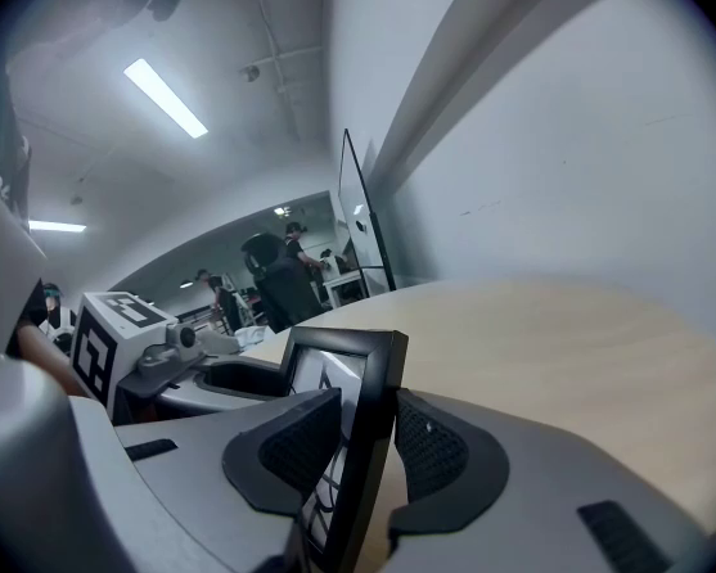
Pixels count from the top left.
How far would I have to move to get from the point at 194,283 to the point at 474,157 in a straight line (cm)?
Looks like 480.3 cm.

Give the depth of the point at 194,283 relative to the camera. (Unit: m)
About 3.394 m from the camera.

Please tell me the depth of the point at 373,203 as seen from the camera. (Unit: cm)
Around 185.6 cm.

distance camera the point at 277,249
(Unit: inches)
It's 32.0 in away.

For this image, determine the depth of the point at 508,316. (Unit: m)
The camera is 0.294 m from the point at 508,316.

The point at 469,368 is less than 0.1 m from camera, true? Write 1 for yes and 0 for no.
0

